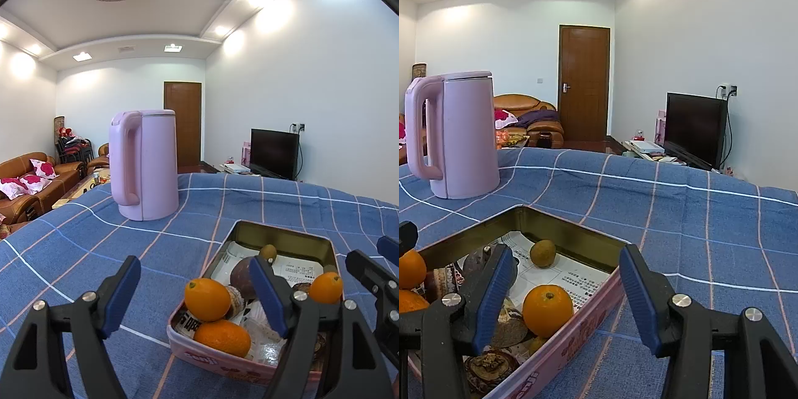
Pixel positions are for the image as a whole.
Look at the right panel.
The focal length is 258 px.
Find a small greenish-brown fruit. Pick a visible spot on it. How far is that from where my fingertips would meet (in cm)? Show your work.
Where the fingertips would meet: pixel (566, 253), depth ≈ 12.9 cm
Small greenish-brown fruit: pixel (543, 253), depth ≈ 25.5 cm
Ahead = object depth − fingertip depth = 25.5 − 12.9 = 12.6 cm
Right of the fingertips ≈ -2.2 cm
Down from the fingertips ≈ 3.5 cm
Distance = √(ahead² + right² + down²) = √(12.6² + (-2.2)² + 3.5²) = 13.3 cm
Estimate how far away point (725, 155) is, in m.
1.484
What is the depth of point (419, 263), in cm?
17.3
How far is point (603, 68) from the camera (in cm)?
412.9
